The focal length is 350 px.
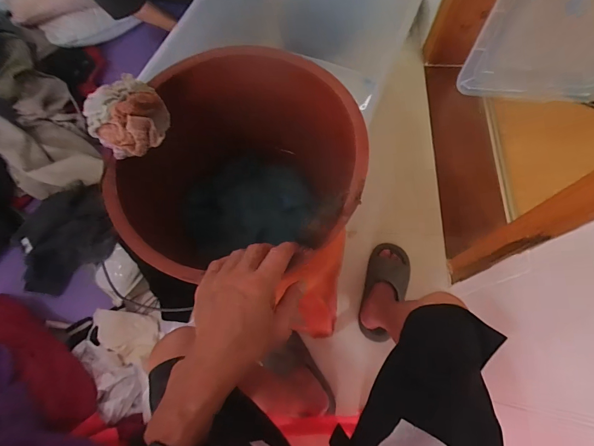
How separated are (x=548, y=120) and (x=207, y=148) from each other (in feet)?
4.44

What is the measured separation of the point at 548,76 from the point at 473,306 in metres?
0.89

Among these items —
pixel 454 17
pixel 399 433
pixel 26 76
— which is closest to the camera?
pixel 399 433

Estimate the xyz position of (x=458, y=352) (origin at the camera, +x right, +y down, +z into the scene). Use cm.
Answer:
(23.0, 18.3, 49.4)

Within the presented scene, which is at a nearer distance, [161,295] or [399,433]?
[399,433]

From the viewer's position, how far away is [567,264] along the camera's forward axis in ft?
1.89

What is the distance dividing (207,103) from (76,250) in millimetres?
677

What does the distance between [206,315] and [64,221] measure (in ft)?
2.72

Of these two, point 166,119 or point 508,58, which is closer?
point 166,119

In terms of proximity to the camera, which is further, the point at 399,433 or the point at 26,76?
the point at 26,76

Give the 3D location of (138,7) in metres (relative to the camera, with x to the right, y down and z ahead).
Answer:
(-0.494, -0.671, 1.086)

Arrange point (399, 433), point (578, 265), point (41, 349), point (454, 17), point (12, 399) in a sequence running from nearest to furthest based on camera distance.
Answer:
point (399, 433) → point (578, 265) → point (12, 399) → point (41, 349) → point (454, 17)

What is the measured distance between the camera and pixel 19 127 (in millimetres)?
1018

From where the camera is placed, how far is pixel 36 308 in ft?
2.97

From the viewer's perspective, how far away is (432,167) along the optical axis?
119.3 centimetres

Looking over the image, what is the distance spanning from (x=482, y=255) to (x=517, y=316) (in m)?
0.18

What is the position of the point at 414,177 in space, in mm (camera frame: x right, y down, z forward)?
(399, -154, 1185)

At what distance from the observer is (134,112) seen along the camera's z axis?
41.6cm

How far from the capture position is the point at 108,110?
0.40 m

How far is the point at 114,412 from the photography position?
848 millimetres

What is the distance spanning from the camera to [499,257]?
0.79 metres

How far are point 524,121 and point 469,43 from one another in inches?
14.65

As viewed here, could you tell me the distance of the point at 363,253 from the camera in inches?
43.14
